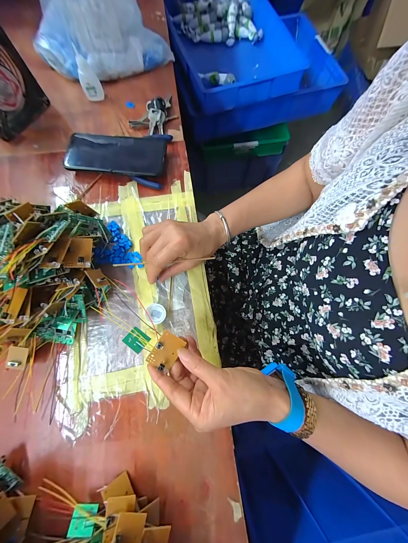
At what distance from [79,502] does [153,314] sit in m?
0.240

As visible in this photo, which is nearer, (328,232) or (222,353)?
(328,232)

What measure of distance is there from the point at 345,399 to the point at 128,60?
709 mm

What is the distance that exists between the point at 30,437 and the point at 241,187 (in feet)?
4.286

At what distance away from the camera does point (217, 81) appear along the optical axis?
2.463ft

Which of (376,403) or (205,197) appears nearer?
(376,403)

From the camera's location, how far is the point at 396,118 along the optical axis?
18.4 cm

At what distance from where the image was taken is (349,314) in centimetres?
20.6

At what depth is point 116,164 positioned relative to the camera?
0.364m

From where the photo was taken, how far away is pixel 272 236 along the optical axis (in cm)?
40.2

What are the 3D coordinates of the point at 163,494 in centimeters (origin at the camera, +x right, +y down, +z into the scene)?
(-5.2, 28.6, 25.9)

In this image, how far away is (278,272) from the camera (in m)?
0.347

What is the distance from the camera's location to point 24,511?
0.793ft

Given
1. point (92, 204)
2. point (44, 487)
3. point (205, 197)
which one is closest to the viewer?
point (44, 487)

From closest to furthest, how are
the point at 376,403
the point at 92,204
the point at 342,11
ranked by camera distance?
the point at 376,403 < the point at 92,204 < the point at 342,11

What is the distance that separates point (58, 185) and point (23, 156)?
0.111 metres

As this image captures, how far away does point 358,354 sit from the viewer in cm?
19.9

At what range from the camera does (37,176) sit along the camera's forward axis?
388 mm

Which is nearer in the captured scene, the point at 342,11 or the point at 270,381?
the point at 270,381

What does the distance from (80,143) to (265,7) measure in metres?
1.120

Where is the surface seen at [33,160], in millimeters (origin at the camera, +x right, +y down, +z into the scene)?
(-336, -219, 399)

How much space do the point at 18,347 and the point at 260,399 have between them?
322 mm

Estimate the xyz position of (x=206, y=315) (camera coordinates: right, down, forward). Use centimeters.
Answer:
(0.4, 6.8, 31.4)
